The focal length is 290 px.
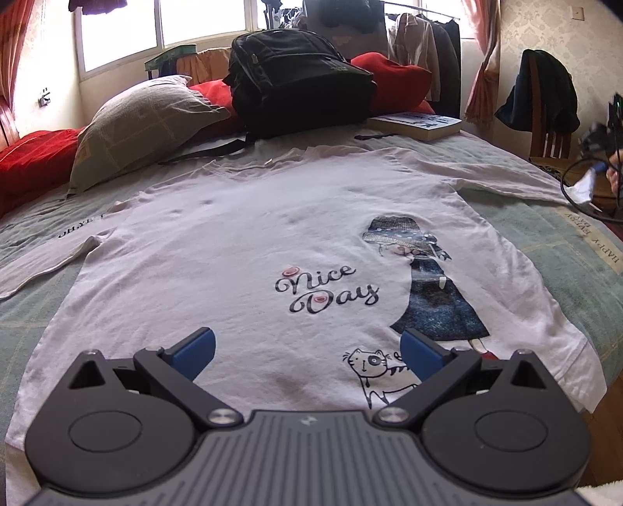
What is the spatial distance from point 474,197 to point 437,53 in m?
1.79

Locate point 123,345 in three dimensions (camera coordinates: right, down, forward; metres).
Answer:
(-0.136, 0.060, 0.177)

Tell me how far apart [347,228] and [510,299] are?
0.17m

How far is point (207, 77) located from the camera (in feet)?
4.70

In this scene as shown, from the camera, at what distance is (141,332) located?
0.19 meters

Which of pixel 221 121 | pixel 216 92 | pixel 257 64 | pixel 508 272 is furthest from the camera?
pixel 216 92

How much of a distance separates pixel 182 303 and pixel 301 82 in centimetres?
53.1

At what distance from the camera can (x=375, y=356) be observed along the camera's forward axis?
0.552 feet

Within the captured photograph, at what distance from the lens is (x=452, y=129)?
0.68 m

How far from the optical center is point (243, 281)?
0.23 m

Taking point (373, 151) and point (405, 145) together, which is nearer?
point (373, 151)

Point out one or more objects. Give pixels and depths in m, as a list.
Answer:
- black backpack (300, 78): 0.531 m
- white long-sleeved shirt (241, 241): 0.274 m
- book (417, 123): 0.654 m
- grey pillow (144, 125): 0.557 m

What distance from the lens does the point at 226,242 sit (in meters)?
0.28

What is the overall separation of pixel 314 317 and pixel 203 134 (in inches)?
24.99

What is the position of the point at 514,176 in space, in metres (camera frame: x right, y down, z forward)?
(0.362, -0.152, 0.403)

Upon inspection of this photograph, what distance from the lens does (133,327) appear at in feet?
0.62

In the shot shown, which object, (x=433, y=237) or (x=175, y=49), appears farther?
(x=175, y=49)

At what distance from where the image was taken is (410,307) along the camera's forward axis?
196 mm
